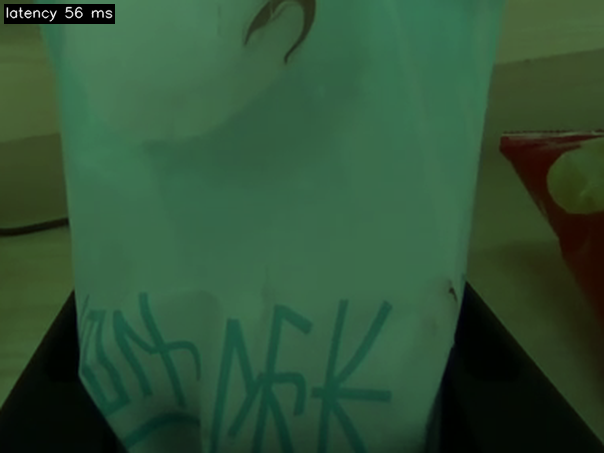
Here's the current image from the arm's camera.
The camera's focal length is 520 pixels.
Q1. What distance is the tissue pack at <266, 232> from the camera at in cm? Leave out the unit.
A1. 6.8

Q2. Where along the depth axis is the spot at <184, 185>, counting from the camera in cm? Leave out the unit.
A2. 6.6

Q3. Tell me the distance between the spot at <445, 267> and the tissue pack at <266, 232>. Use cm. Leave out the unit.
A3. 2.5

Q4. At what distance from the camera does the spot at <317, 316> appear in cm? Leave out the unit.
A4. 7.0

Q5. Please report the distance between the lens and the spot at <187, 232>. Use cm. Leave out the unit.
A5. 6.7

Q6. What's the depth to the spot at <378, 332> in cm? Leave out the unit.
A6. 7.2

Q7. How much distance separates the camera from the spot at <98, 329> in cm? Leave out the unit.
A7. 7.1

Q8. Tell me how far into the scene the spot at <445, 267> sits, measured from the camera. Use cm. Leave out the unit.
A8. 7.4

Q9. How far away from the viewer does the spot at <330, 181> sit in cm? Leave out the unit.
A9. 6.8

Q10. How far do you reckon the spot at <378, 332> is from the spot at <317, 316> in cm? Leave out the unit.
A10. 0.9

